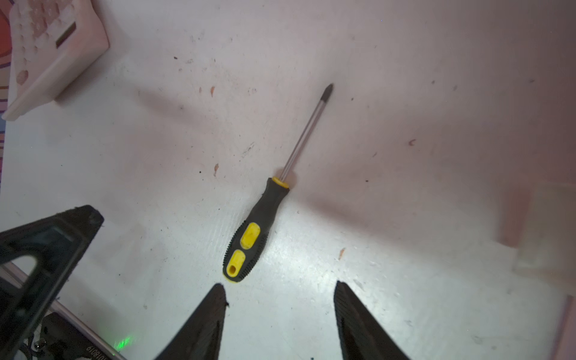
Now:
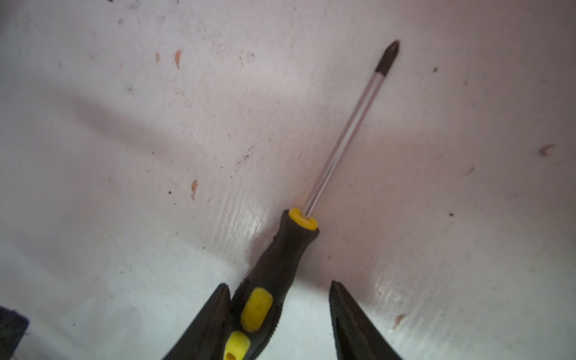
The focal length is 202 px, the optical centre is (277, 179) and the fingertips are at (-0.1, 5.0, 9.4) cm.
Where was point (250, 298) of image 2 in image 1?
[246, 229]
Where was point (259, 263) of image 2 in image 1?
[253, 209]
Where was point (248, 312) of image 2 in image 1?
[245, 237]
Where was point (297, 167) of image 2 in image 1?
[278, 154]
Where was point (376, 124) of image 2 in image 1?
[322, 128]
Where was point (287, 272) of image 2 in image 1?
[270, 213]
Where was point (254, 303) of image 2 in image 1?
[249, 231]
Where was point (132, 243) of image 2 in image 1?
[171, 208]
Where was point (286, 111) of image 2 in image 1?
[273, 121]
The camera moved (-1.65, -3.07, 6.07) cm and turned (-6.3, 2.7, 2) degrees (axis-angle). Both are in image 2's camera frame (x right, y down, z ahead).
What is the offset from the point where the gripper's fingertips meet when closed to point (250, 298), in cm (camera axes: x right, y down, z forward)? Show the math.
Match in image 1: (246, 229)
Lens distortion: small
With the camera's turn undone = (246, 229) rotated by (6.3, -2.7, -2) degrees = (238, 207)
Parallax in y = 207 - 298 = -91 px
Pixels from centre = 207 - 179 = 28 px
Depth = (focal length * move down - pixels from centre * move ahead) / parallax = (202 * (-3.07) - 28 * 6.07) / (-91) = (-620.14 - 169.96) / (-91) = -790.1 / (-91) = 8.7 cm
Right of the camera ≈ -1.1 cm
Down from the camera ≈ 4.8 cm
From the fingertips = (right, down, depth) - fingertips = (-1.1, 4.8, 8.7) - (-0.1, 5.0, 9.4) = (-1.0, -0.2, -0.7) cm
Would the fingertips close on that exact spot? yes
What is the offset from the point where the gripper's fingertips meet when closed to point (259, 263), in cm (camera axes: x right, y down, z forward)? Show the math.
Match in image 1: (253, 209)
Lens distortion: small
With the camera's turn undone = (253, 209) rotated by (6.3, -2.7, -2) degrees = (244, 188)
Parallax in y = 188 - 263 = -75 px
Pixels from centre = 188 - 179 = 9 px
Depth = (focal length * move down - pixels from centre * move ahead) / parallax = (202 * (-3.07) - 9 * 6.07) / (-75) = (-620.14 - 54.63) / (-75) = -674.77 / (-75) = 9.0 cm
Right of the camera ≈ -0.8 cm
Down from the camera ≈ 3.5 cm
From the fingertips = (right, down, depth) - fingertips = (-0.8, 3.5, 9.0) - (-0.1, 5.0, 9.4) = (-0.7, -1.5, -0.4) cm
Would the fingertips close on that exact spot? maybe
